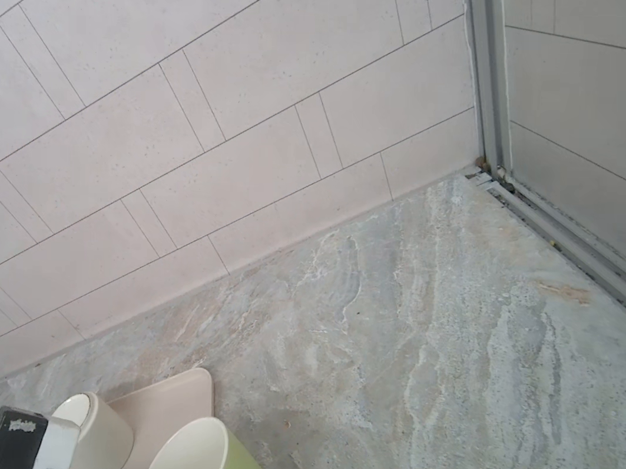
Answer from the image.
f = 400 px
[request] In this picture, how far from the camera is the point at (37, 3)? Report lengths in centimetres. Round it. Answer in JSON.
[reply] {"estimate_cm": 48}
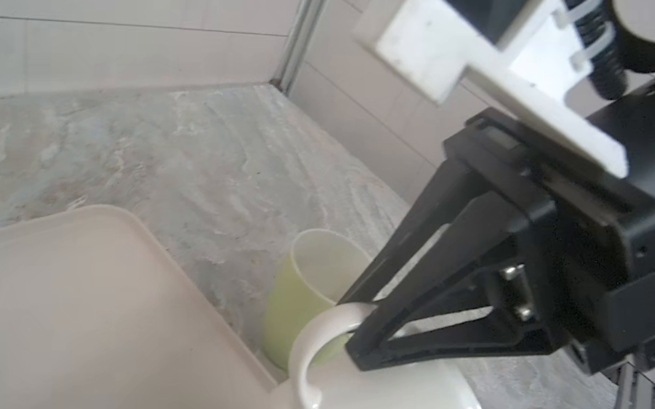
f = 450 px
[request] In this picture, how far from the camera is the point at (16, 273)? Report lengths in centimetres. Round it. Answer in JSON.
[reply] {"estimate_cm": 34}
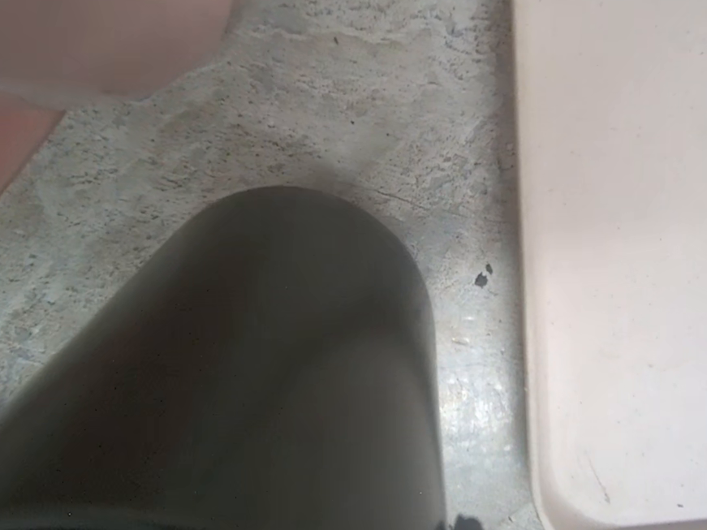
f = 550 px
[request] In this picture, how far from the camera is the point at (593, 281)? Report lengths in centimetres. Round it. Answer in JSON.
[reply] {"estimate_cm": 16}
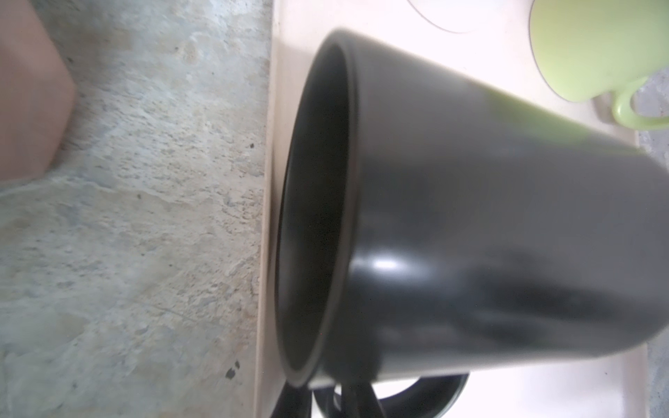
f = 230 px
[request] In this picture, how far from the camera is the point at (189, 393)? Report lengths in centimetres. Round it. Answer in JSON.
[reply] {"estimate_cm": 10}
